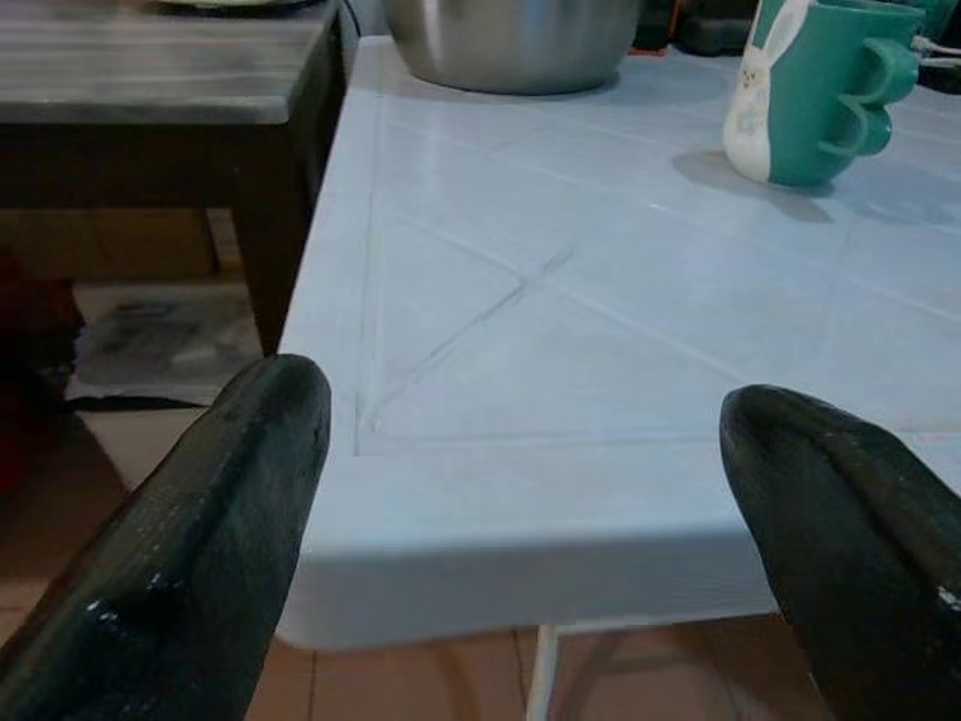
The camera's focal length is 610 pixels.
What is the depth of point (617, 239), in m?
0.301
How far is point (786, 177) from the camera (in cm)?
36.0
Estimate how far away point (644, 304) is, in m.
0.252
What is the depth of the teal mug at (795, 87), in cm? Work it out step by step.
Real size: about 8.5 cm
Edges: (739, 79), (890, 102)
Size in pixels = sqrt((890 - 739)^2 + (102 - 79)^2) = 153 px
Depth = focal length * real size / size in pixels = 610 * 8.5 / 153 = 33.9 cm
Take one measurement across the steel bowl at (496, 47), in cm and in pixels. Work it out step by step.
Real size: about 20.9 cm
Edges: (398, 47), (628, 47)
Size in pixels = 628 - 398 = 230 px
